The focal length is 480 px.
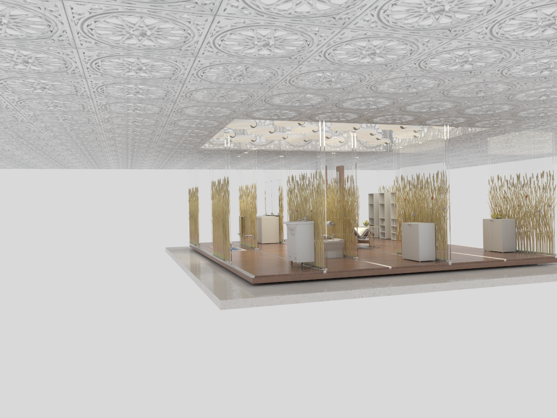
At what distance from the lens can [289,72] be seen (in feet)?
19.9

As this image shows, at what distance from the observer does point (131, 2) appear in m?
3.93

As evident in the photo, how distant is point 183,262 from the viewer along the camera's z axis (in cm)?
1133

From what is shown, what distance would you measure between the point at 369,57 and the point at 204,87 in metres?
2.43

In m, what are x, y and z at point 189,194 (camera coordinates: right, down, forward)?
(-2.75, -0.46, 14.91)

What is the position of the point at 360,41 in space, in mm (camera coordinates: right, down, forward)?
(852, -1728, 4985)

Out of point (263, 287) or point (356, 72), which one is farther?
point (263, 287)

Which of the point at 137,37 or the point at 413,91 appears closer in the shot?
the point at 137,37

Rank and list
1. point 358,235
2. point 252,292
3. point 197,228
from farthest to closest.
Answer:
point 197,228 > point 358,235 > point 252,292

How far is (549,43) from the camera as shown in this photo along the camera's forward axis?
17.0 ft

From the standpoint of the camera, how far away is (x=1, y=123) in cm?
922

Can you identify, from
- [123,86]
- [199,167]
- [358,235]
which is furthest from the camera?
[199,167]

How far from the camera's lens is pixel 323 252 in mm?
8190

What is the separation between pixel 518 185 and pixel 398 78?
548cm

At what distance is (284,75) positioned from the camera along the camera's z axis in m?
6.24

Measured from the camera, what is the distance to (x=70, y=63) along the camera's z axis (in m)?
5.52

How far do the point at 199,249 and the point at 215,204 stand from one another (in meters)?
2.88

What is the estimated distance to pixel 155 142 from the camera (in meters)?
12.3

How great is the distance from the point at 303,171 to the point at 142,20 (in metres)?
4.98

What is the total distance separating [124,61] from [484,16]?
3797mm

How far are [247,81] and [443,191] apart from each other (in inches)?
176

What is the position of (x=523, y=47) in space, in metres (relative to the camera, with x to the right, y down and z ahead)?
(2.68, -1.77, 5.27)

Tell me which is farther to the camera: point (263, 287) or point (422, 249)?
point (422, 249)
